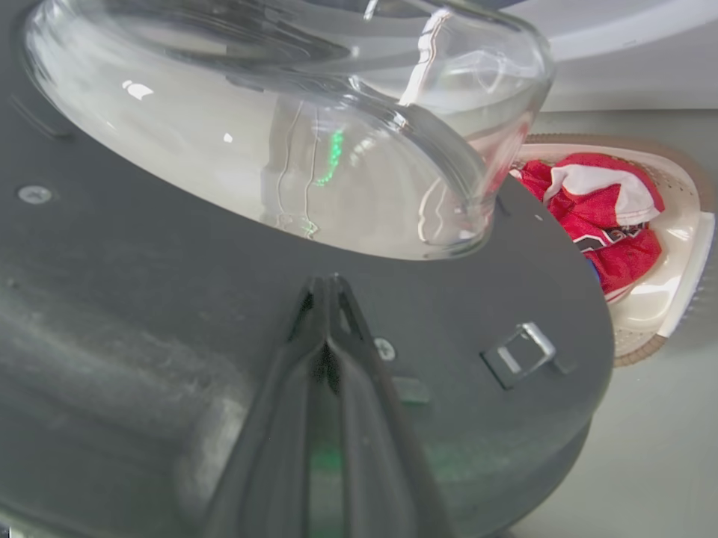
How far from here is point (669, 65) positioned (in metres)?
0.318

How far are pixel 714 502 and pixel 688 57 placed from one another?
488 mm

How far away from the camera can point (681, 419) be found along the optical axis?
0.478 metres

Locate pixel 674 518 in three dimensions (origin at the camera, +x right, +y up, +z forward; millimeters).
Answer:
(385, -304, 471)

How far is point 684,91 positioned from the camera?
1.199ft

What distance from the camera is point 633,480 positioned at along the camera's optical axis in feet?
1.672

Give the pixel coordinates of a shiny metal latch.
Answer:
(520,351)

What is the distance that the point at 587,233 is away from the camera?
47.1 cm

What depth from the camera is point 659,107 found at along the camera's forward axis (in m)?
0.417

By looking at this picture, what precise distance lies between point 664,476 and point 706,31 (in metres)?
0.501

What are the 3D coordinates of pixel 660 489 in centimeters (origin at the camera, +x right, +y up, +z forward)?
(37.8, -27.7, 48.9)

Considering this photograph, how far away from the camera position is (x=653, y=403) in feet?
1.642

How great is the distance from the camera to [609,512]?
51.2cm
